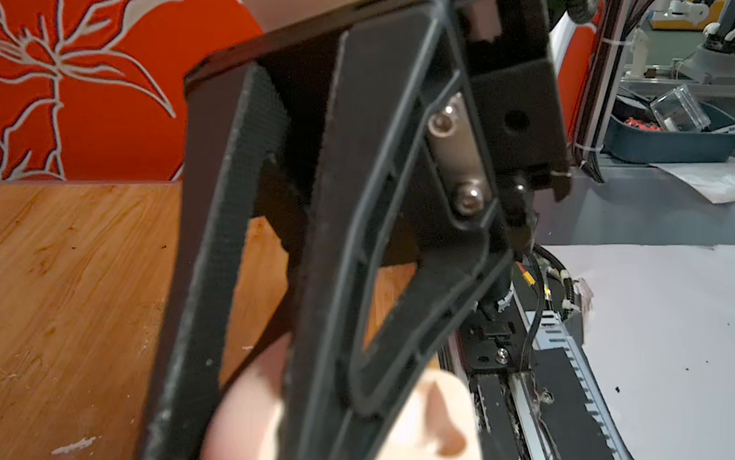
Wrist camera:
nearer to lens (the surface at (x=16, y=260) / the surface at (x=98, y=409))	The surface at (x=98, y=409).
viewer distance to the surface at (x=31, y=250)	57 cm.
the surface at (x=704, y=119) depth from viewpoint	73 cm.
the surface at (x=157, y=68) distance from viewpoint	69 cm.
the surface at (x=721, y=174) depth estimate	70 cm.
